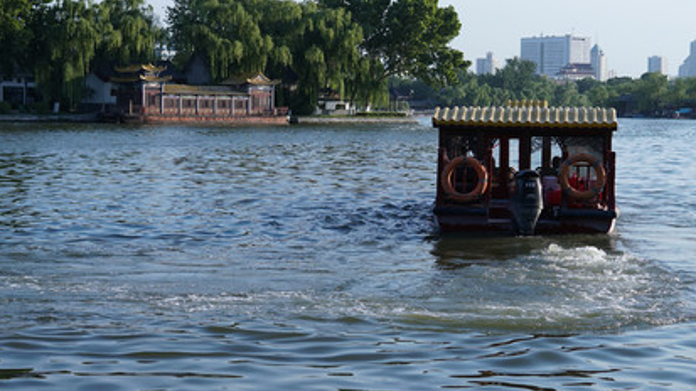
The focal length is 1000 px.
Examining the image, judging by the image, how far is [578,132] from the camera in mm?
17222

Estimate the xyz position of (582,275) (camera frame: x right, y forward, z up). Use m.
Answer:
(3.03, 12.86, -1.04)

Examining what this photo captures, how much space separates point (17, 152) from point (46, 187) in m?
15.8

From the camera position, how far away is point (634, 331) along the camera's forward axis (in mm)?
9672

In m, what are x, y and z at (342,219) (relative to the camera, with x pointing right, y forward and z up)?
(-0.10, 19.74, -0.48)

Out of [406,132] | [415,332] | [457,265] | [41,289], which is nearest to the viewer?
[415,332]

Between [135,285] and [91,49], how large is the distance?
223 feet

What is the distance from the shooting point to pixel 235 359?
27.8ft

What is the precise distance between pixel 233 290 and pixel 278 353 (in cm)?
313

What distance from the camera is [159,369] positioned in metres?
8.14

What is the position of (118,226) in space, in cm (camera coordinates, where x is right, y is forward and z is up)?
(-402, 1789, -54)

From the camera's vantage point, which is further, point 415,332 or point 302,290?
point 302,290

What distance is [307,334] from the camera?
944 cm

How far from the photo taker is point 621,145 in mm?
59048

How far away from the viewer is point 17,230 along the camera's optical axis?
56.9ft

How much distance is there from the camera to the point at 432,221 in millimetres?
19458

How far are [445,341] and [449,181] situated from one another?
25.4 feet

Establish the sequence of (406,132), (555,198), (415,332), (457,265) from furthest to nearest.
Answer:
(406,132) > (555,198) > (457,265) > (415,332)

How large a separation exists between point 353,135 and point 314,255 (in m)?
50.6

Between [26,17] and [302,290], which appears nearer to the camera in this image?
[302,290]

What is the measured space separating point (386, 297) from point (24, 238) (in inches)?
291

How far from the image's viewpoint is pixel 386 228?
18.6 m

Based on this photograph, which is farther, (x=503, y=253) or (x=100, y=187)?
(x=100, y=187)
